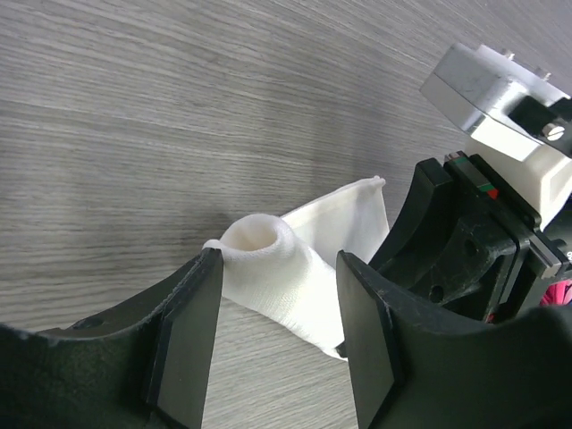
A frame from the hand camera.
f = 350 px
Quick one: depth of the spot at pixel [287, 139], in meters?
About 0.222 meters from the camera.
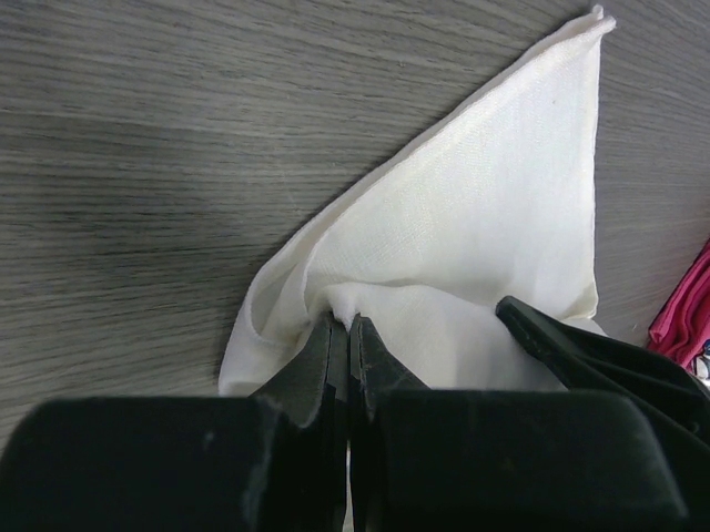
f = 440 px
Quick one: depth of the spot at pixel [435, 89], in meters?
About 0.148 meters from the camera.
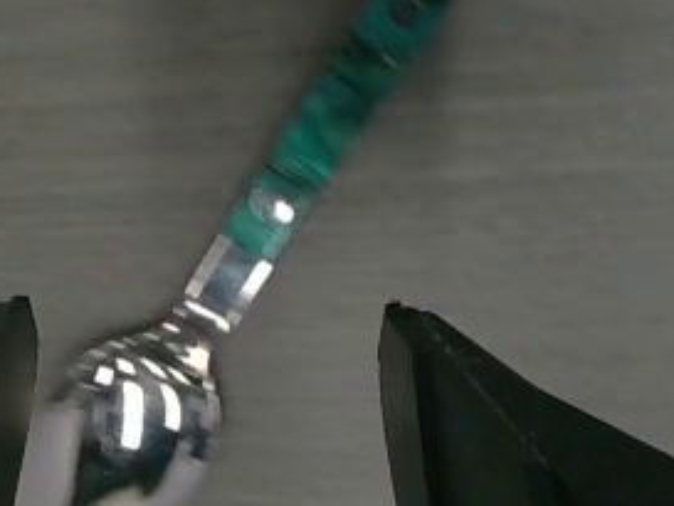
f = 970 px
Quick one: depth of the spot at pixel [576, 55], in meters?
About 0.183 meters from the camera.
